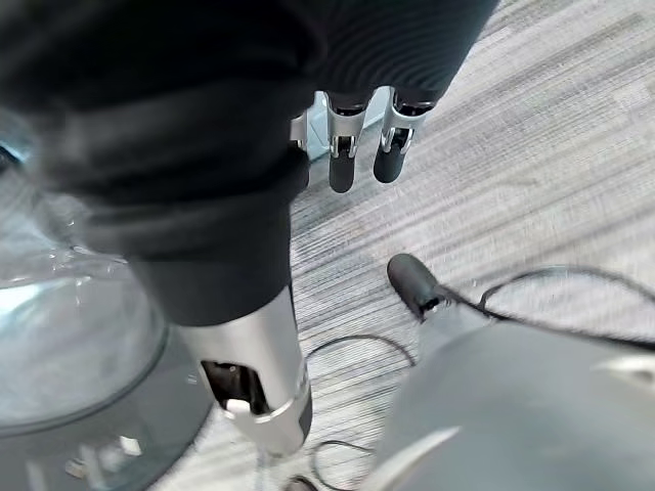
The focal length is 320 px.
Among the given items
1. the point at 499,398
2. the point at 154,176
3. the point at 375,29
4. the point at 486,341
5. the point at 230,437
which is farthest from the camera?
the point at 230,437

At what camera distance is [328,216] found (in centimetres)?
64.6

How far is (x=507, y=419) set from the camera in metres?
0.12

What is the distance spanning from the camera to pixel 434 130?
0.60 m

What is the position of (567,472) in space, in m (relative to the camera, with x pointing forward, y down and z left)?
(0.093, 0.061, -0.074)

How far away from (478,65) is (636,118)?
0.868 ft

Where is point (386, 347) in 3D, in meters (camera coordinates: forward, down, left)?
(0.589, 0.157, -0.137)

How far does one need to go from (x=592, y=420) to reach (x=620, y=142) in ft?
2.05

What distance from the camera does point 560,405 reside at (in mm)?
116

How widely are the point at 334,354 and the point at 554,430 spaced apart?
526mm

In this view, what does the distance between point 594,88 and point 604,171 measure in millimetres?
145

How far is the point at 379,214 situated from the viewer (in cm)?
61.4

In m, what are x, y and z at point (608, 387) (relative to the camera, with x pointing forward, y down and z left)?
(0.119, 0.047, -0.110)

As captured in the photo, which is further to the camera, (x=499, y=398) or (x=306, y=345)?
(x=306, y=345)

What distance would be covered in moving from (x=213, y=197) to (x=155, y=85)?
0.053 ft

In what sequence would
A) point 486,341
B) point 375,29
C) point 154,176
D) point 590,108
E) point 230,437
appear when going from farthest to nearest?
point 230,437 → point 590,108 → point 486,341 → point 375,29 → point 154,176

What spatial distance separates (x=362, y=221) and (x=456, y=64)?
1.755ft

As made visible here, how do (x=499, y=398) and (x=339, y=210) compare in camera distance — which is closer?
(x=499, y=398)

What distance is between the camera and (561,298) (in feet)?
1.70

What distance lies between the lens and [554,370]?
5.33 inches

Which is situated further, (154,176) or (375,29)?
(375,29)

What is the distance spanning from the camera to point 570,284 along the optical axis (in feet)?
1.69

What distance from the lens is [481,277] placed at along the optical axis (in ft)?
1.81
